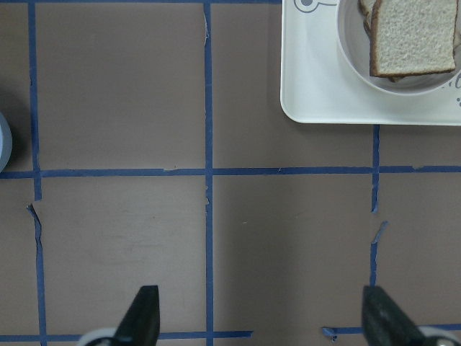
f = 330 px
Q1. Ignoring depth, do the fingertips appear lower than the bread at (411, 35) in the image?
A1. Yes.

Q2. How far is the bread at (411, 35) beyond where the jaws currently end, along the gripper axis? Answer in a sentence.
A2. The gripper's remaining advance to be level with the bread at (411, 35) is 31.0 cm.

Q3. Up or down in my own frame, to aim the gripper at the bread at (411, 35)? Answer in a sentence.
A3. For pointing at the bread at (411, 35), the required vertical shift in the gripper frame is up.

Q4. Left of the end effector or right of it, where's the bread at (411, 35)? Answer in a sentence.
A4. With respect to the fingers, the bread at (411, 35) is located on the right.

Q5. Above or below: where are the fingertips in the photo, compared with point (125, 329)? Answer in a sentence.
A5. In the photo, the fingertips are above point (125, 329).

